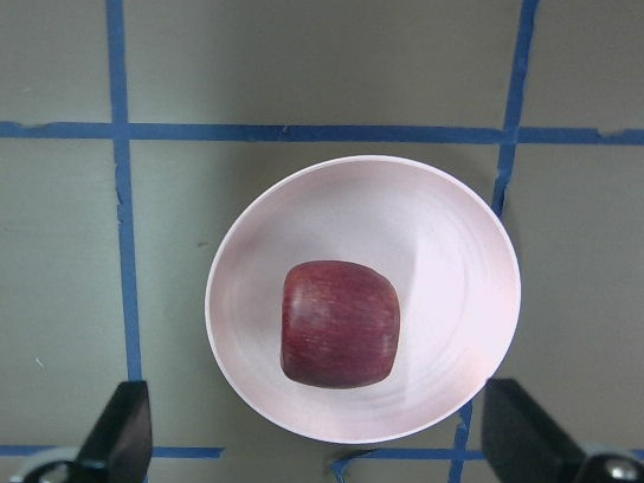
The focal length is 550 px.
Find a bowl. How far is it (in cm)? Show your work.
Pixel: (395, 216)
Endpoints: (221, 370), (503, 229)
Size in pixels = sqrt((503 - 221)^2 + (370 - 229)^2) = 315 px
Real size: about 19.4 cm
Distance from the camera = focal length * real size / size in pixels = 550 * 19.4 / 315 = 33.9 cm
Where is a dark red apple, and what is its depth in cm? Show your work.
Pixel: (340, 314)
Endpoints: (339, 387), (342, 262)
Size in pixels = sqrt((342 - 339)^2 + (387 - 262)^2) = 125 px
Real size: about 7.0 cm
Distance from the camera = focal length * real size / size in pixels = 550 * 7.0 / 125 = 30.8 cm
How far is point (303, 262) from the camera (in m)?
0.359
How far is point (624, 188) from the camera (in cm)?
34.9
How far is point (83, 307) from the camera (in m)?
0.373
